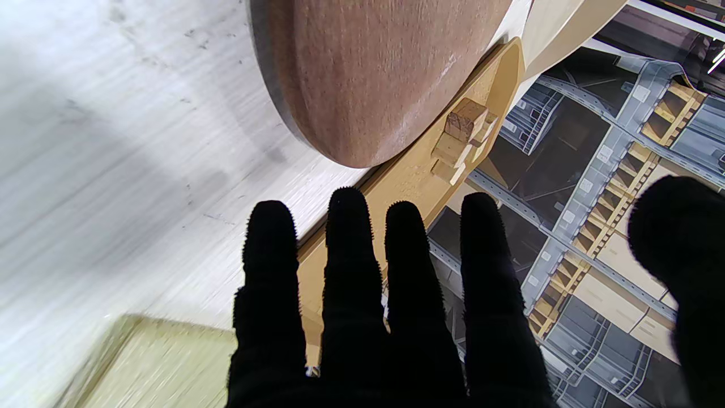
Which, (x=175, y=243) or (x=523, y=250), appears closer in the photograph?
(x=175, y=243)

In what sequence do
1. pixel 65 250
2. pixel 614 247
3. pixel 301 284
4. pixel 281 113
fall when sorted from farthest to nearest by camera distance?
pixel 614 247 → pixel 301 284 → pixel 281 113 → pixel 65 250

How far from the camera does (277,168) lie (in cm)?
15.8

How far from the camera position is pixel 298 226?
0.21 metres

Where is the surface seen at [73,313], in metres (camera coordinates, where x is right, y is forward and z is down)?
(-0.110, 0.113, 0.041)

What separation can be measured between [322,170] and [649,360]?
0.75 meters

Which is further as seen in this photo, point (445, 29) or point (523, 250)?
point (523, 250)

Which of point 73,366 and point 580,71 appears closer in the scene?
point 73,366

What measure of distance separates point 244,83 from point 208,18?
0.082 ft

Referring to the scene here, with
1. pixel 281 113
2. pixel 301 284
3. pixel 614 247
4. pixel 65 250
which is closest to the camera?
pixel 65 250

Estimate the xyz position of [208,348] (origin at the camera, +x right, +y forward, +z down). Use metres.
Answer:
(-0.097, 0.185, 0.088)

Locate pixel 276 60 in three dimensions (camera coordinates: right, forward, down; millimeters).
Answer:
(-33, 111, -51)

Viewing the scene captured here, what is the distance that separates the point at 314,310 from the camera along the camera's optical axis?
12.35 inches

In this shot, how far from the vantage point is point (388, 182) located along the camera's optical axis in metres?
0.28

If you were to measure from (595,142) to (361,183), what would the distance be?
0.73m

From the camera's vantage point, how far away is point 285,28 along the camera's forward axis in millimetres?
101

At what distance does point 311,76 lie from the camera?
0.383 ft

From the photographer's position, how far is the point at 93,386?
0.13 m

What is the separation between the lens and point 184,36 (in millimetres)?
92

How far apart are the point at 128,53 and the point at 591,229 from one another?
803mm

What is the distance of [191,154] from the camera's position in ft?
0.38

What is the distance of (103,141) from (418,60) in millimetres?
149

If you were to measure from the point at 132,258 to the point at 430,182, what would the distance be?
32.7 cm
